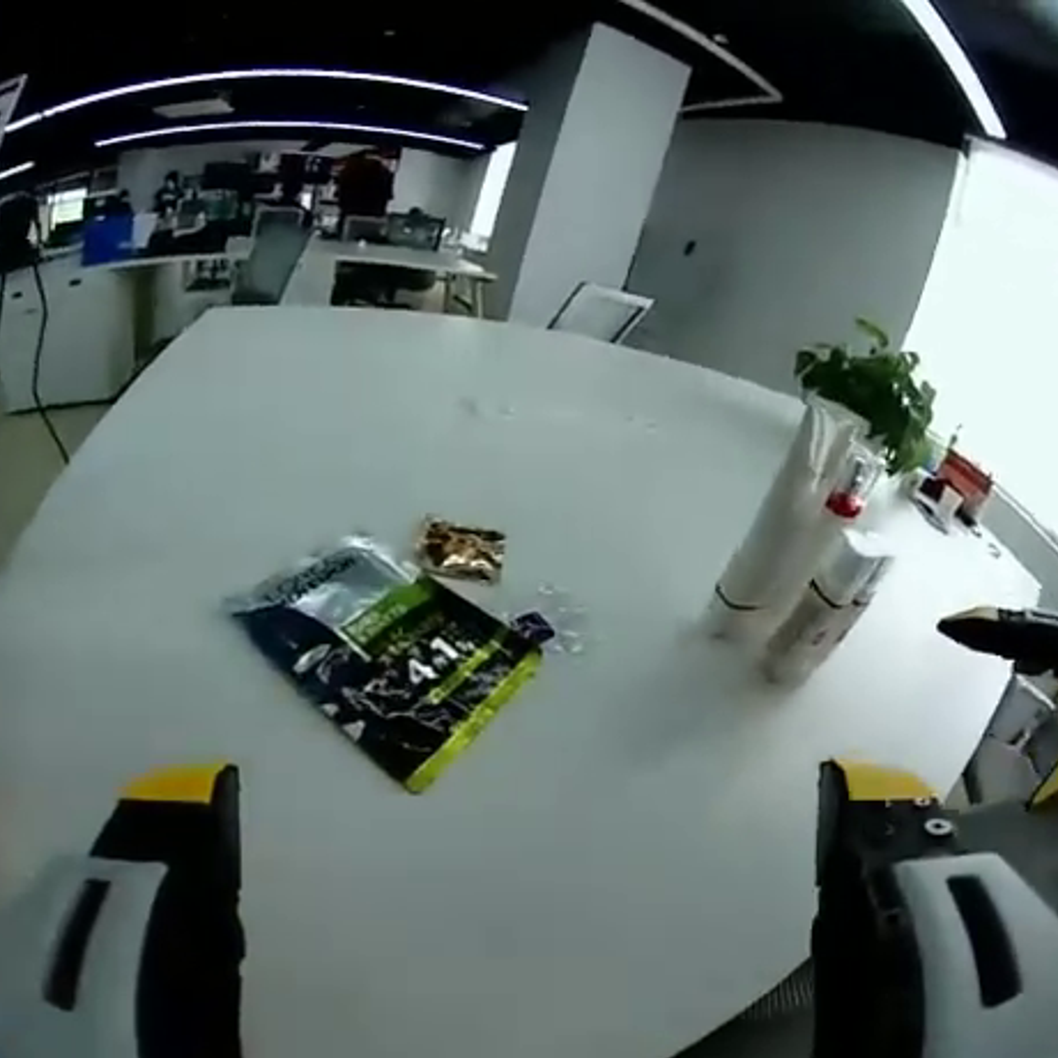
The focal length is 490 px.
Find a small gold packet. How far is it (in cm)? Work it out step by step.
Position in the image: (463, 548)
Endpoints: (419, 543), (502, 559)
Apparent size = √((502 − 419)² + (559 − 543)²) = 85 px
Actual size ≈ 6.2 cm
Distance from the camera = focal length × actual size ÷ apparent size = 490 × 6.2 ÷ 85 = 35.7 cm
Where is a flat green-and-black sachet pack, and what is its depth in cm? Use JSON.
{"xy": [392, 668], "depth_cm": 25.1}
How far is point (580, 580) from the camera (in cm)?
35.9
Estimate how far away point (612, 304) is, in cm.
127.1
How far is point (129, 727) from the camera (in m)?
0.170
